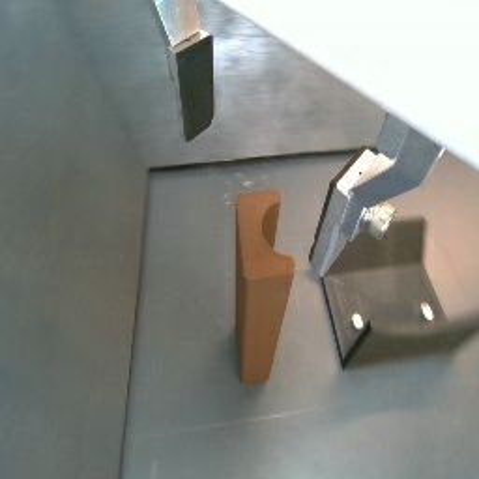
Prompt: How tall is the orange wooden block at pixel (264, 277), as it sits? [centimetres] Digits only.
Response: 15.0

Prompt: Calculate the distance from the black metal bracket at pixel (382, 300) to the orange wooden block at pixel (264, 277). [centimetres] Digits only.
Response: 21.1

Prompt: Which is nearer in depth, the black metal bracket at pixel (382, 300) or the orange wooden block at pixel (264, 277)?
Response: orange wooden block

